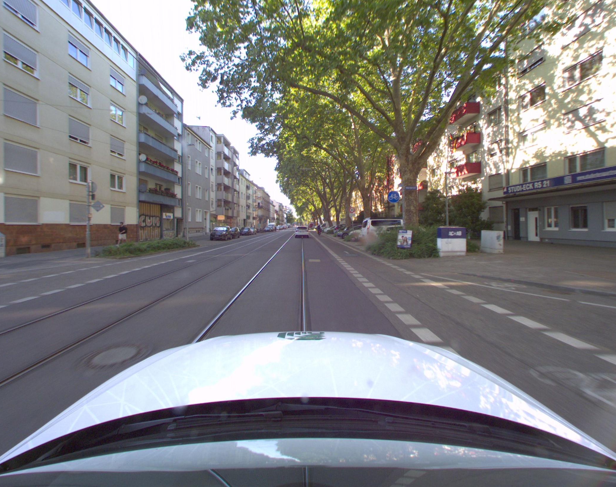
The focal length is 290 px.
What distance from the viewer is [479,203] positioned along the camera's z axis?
81.1 feet

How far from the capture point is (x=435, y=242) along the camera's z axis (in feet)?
45.0

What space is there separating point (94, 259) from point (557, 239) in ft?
90.4

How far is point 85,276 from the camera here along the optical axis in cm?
885

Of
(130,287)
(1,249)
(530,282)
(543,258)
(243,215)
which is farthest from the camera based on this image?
(243,215)

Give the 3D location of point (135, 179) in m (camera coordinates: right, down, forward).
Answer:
(-15.77, -5.79, 25.15)

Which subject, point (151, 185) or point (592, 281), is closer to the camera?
point (592, 281)

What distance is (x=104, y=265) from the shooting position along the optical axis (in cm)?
1156

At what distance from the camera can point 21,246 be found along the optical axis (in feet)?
48.9

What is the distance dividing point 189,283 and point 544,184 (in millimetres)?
21669

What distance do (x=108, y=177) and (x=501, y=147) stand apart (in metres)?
32.4

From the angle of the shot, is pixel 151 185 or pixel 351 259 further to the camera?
pixel 151 185

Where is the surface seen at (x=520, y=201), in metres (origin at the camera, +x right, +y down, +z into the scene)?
(16.17, -3.20, 22.38)

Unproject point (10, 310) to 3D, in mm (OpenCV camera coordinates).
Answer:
(-5690, 1245, 5369)

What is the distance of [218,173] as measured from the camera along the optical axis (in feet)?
168

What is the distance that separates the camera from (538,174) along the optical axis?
2151cm

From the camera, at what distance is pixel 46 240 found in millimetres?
16381

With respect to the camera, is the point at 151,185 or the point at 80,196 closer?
the point at 80,196

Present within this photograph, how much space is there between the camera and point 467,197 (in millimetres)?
24503

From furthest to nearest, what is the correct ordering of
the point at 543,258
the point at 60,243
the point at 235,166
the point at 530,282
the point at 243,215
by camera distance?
the point at 243,215 → the point at 235,166 → the point at 60,243 → the point at 543,258 → the point at 530,282

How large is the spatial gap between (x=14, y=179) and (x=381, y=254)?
64.1 ft

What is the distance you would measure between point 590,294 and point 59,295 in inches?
477

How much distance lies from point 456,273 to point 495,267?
1.81m
